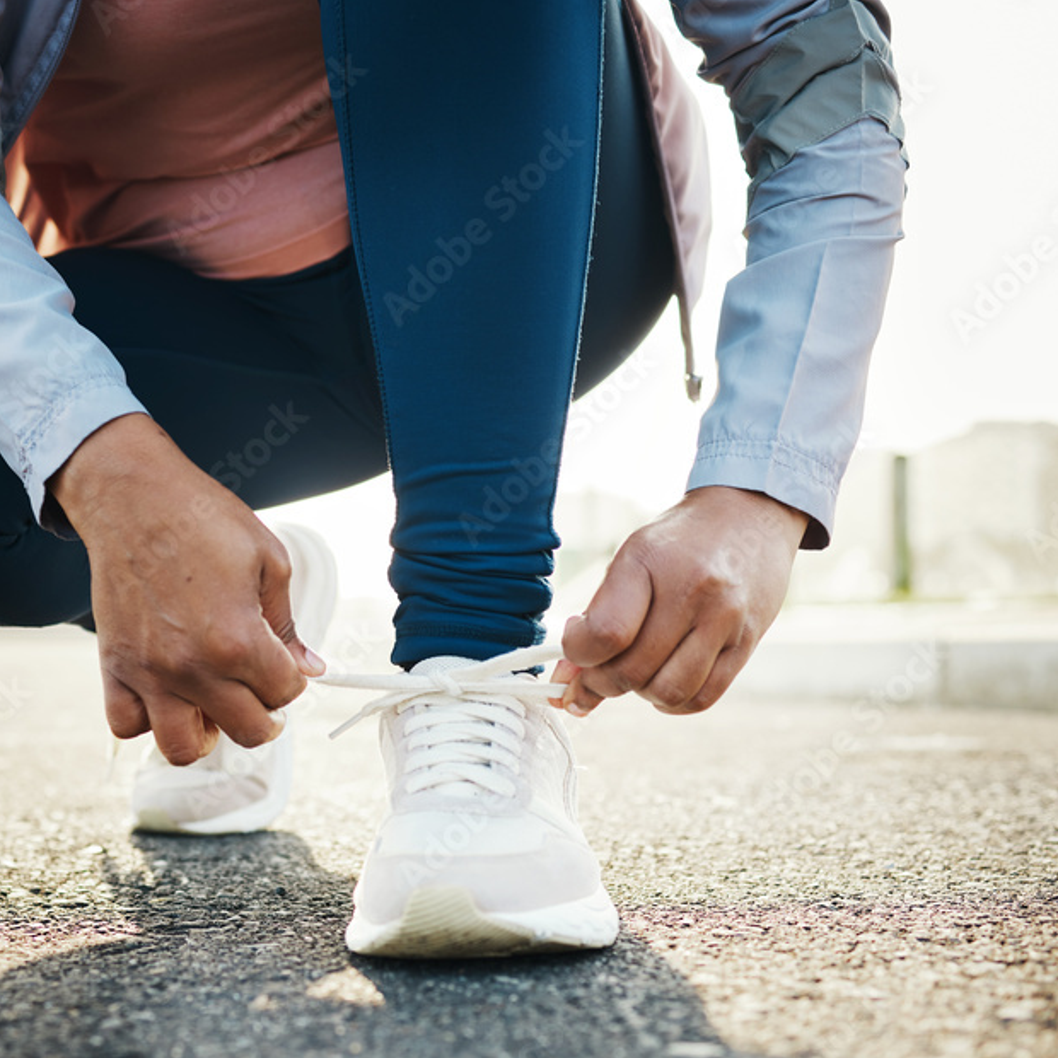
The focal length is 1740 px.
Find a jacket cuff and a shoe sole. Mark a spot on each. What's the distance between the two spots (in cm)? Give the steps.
Jacket cuff: pixel (773, 480), depth ~ 73.9 cm
Shoe sole: pixel (483, 930), depth ~ 68.7 cm
Difference across the image ~ 22.0 cm
Depth difference = 73.9 - 68.7 = 5.2 cm
Straight-line distance = sqrt(difference across the image**2 + depth difference**2) = sqrt(22.0**2 + 5.2**2) = 22.6 cm
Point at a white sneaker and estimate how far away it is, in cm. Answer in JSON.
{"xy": [478, 819], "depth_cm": 71.8}
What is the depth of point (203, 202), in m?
1.008
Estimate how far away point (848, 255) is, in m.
0.778
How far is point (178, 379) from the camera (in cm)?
94.9
